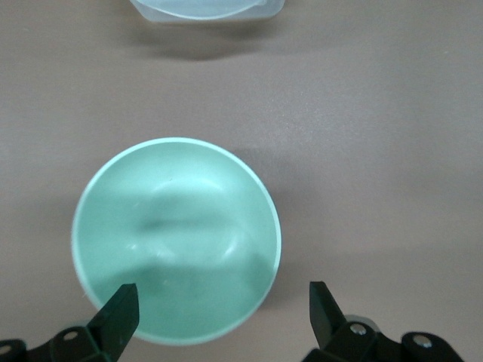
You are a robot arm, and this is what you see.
Operator: How far in front of the tool tip does the green bowl at pixel (176, 238) sit along the approach axis, ignoring sideways offset in centimeters?
Robot: 6.6 cm
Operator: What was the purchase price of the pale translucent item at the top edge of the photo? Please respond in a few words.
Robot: The photo cannot show its price.
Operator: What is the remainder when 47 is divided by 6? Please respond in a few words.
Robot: The remainder is 5.
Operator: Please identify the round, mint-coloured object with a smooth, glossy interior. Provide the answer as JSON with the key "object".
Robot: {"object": "bowl"}
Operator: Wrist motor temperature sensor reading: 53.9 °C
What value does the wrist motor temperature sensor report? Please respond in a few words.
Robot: 53.9 °C
Operator: Do we move right or left to line up with the green bowl at pixel (176, 238)?
Robot: left
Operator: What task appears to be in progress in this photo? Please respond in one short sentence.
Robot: The gripper appears to be positioned to pick up or handle a green bowl on a plain surface.
